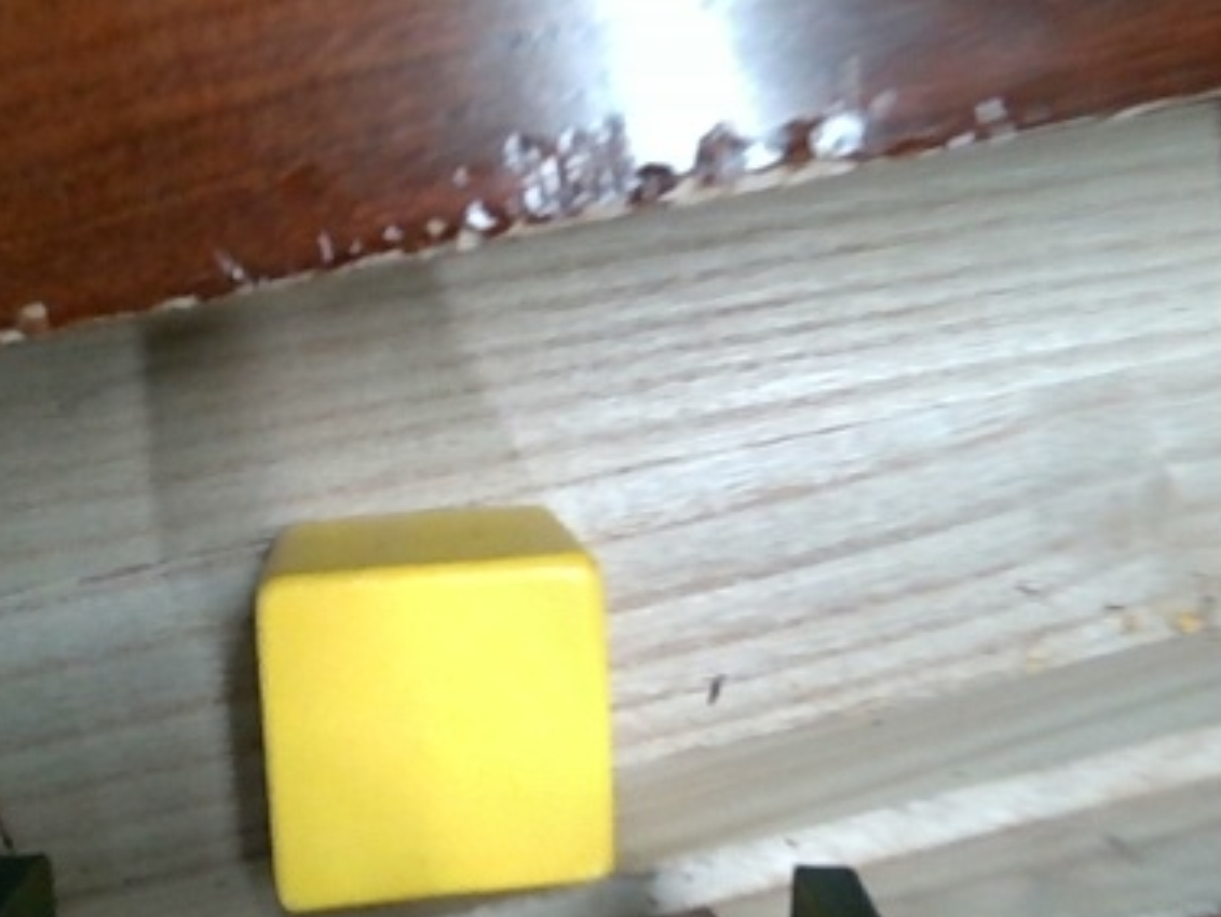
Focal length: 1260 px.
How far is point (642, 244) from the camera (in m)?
0.228
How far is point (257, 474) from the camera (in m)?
0.223
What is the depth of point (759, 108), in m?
0.141
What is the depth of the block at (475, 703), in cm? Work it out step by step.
Actual span ≈ 5.1 cm
Opposite edges: (259, 721), (611, 692)
Span in the image = √((611 − 259)² + (721 − 692)²) = 353 px
Depth = focal length × actual span / span in the image = 1260 × 5.1 / 353 = 18.2 cm
